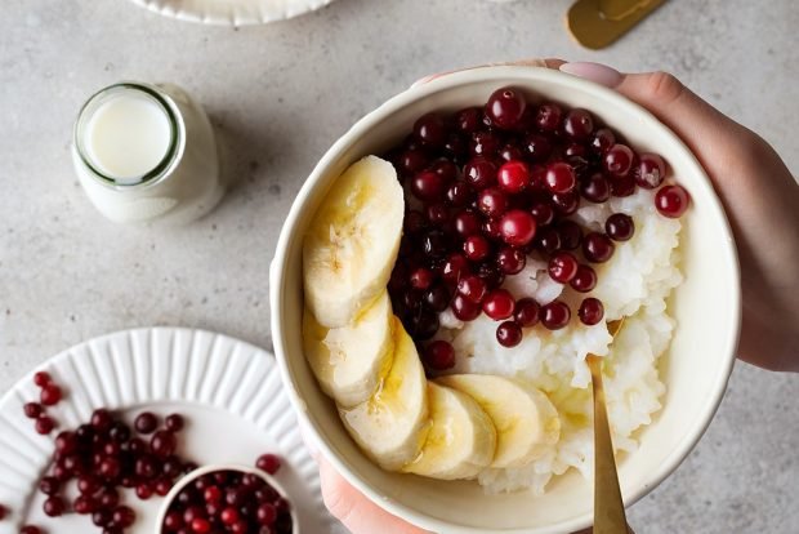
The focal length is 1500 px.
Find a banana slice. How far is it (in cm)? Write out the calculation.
Position in the image: (353, 243)
Opposite edges: (326, 325), (380, 159)
Span in pixels = √((380 - 326)² + (325 - 159)²) = 175 px
Actual span ≈ 5.4 cm
Depth = focal length × actual span / span in pixels = 1500 × 5.4 / 175 = 46.3 cm
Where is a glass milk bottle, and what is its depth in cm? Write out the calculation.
Position in the image: (147, 155)
Opposite edges: (84, 105), (213, 207)
Span in pixels = √((213 - 84)² + (207 - 105)²) = 164 px
Actual span ≈ 6.6 cm
Depth = focal length × actual span / span in pixels = 1500 × 6.6 / 164 = 60.4 cm
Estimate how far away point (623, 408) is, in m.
0.476
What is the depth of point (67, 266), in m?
0.644
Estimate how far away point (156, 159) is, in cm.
60.6
